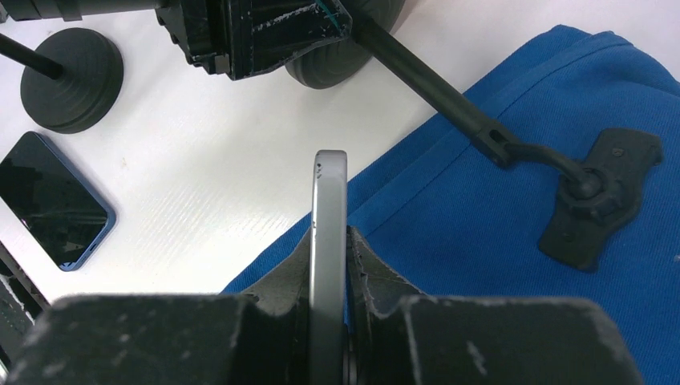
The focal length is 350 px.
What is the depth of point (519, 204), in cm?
22.2
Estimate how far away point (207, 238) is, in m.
0.301
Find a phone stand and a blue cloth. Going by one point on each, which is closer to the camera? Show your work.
Phone stand: pixel (71, 80), depth ≈ 33.9 cm
Blue cloth: pixel (449, 214), depth ≈ 23.6 cm
Compare the depths: 23.6 < 33.9
Answer: blue cloth
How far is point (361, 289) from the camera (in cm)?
8.2
